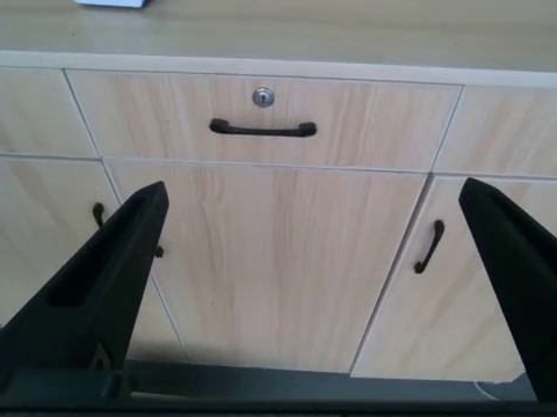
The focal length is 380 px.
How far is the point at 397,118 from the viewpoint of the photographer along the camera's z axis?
43.2 cm

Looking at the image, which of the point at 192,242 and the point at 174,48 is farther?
the point at 192,242

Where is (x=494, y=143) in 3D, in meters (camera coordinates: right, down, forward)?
(0.264, -0.080, 0.455)

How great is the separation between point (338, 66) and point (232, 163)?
0.184 meters

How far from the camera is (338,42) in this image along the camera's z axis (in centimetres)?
43.2

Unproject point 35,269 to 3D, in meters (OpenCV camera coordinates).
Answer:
(-0.477, 0.120, 0.753)

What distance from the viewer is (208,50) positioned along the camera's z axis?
42.0 centimetres

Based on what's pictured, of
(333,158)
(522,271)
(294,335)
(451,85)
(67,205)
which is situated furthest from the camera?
(294,335)

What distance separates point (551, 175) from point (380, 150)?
0.242 meters

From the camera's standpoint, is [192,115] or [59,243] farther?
[59,243]

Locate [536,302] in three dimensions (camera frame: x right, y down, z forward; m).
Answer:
(0.059, 0.022, 0.084)

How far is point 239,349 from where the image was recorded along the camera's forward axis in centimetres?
101.9

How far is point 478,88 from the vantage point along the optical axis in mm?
400

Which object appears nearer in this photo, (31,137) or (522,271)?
(522,271)

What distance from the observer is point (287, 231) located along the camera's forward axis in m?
0.603

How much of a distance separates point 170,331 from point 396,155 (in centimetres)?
73.8

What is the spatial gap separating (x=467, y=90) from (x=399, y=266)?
355 millimetres

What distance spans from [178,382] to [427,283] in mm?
774

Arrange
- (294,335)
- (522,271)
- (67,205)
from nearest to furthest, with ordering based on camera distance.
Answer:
(522,271) < (67,205) < (294,335)

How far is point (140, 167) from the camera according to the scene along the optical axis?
51.3 centimetres

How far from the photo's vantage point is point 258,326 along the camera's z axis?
0.892 m

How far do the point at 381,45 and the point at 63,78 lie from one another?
0.355 metres

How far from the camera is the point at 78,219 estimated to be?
2.015 ft
